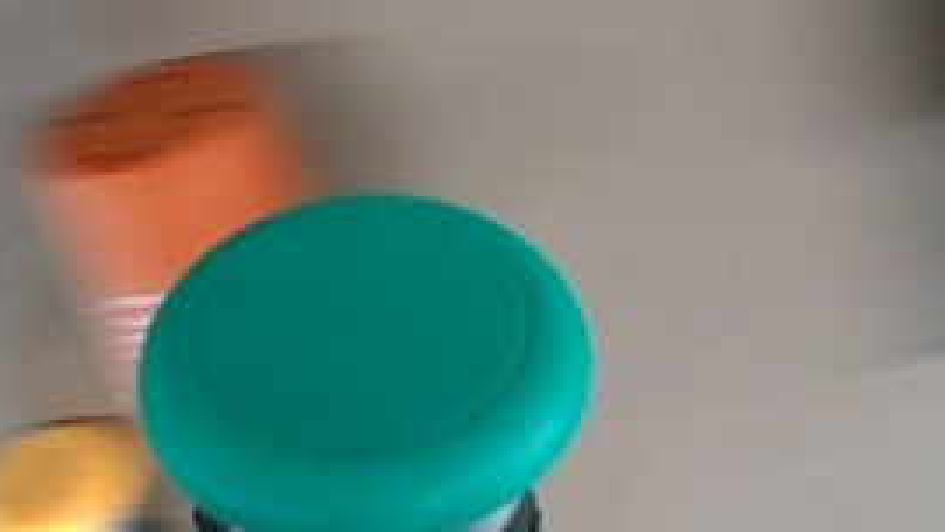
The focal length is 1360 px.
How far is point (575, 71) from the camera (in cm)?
29.3
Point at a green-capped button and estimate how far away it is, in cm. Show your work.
Position in the image: (372, 369)
Opposite edges: (141, 372), (589, 372)
Size in the image = 589 - 141 = 448 px
Actual size ≈ 3.7 cm
Depth = focal length · actual size / size in the image = 1360 · 3.7 / 448 = 11.2 cm
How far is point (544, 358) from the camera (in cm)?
11.3
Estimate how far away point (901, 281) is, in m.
0.326
